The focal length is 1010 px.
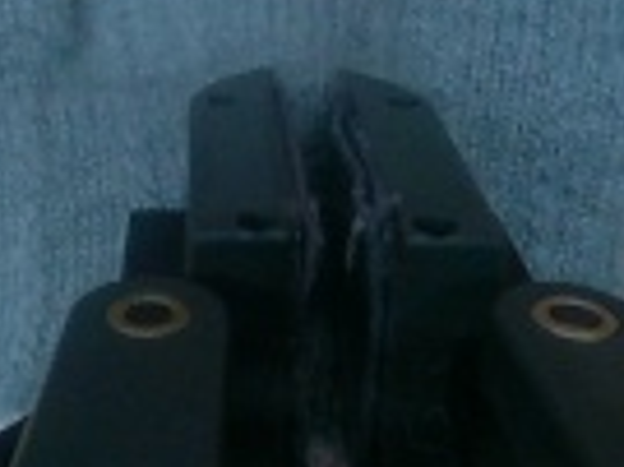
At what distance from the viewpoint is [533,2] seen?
0.107 meters

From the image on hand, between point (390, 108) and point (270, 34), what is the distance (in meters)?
0.020

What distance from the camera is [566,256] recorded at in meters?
0.116

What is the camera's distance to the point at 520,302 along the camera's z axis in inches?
2.93

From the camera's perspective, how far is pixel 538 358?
0.069m

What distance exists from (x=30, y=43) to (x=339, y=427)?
0.049 metres

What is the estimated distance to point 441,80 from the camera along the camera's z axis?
10.8cm

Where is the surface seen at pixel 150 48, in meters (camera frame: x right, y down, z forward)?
(-0.017, -0.020, 0.105)

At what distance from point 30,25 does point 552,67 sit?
0.055 m

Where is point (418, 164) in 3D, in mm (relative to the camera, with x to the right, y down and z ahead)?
(9, -6, 84)

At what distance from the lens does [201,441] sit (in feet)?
0.193

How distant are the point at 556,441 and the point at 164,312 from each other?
2.6 cm

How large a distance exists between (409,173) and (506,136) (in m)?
0.030

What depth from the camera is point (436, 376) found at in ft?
0.258

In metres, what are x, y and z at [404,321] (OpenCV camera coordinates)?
(0.007, 0.006, 0.077)

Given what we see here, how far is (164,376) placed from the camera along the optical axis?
0.208ft

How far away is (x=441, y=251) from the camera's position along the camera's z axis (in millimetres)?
75
